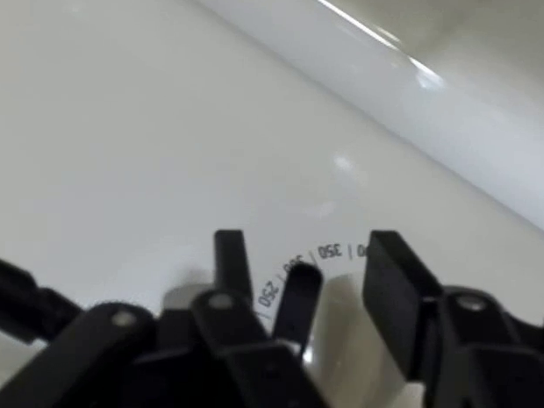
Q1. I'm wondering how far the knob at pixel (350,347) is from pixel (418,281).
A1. Straight line: 4.9 centimeters.

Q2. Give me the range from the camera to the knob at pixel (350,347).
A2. About 18.8 centimeters from the camera.

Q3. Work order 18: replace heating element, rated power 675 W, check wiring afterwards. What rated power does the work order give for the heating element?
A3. The work order gives a rated power of 675 W.

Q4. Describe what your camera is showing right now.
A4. Black gripper parts reach over a glossy white surface with an upside-down arc of printed dial numbers, partly hidden behind them.

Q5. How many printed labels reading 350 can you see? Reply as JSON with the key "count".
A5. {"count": 1}

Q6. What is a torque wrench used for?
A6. A torque wrench is used to tighten a nut or bolt to a specific torque.

